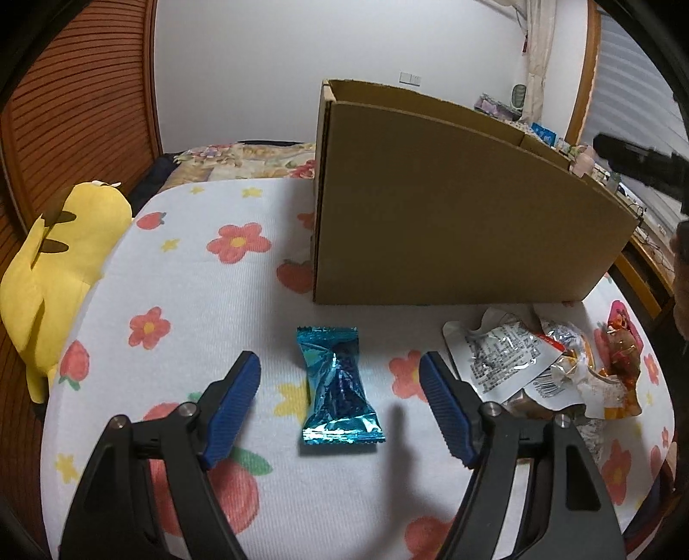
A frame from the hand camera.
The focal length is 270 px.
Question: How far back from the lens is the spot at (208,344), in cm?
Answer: 14.1cm

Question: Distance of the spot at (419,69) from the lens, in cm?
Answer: 141.5cm

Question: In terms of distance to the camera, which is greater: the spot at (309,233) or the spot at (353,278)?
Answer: the spot at (309,233)

